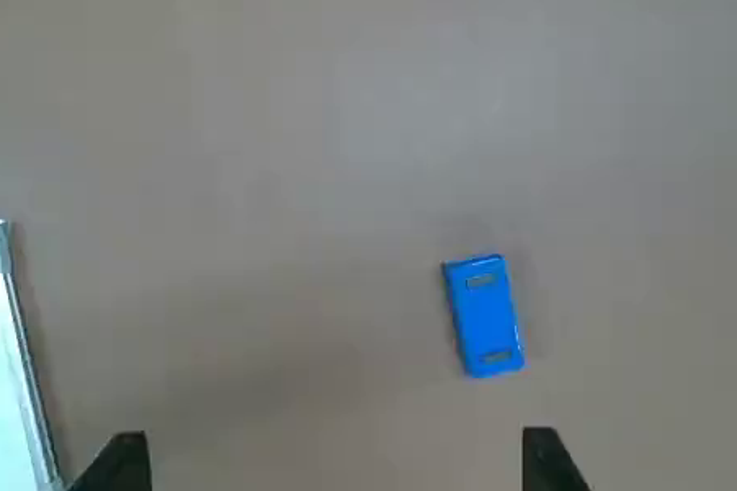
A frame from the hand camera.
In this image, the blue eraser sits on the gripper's right.
